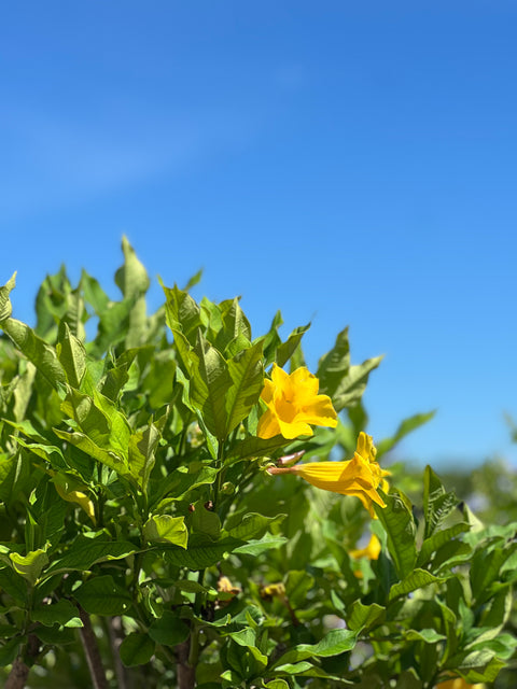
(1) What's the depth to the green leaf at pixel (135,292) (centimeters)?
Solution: 86.5 centimeters
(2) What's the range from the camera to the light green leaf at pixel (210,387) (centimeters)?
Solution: 61.4 centimeters
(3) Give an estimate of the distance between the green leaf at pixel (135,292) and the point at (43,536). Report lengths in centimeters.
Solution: 28.1 centimeters
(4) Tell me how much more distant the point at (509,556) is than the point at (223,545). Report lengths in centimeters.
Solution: 13.7 centimeters
